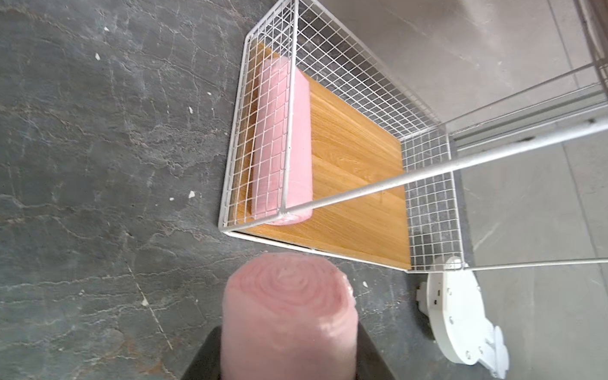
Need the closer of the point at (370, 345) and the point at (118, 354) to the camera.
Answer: The point at (370, 345)
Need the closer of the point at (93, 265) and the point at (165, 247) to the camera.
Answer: The point at (93, 265)
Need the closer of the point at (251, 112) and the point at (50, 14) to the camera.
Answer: The point at (50, 14)
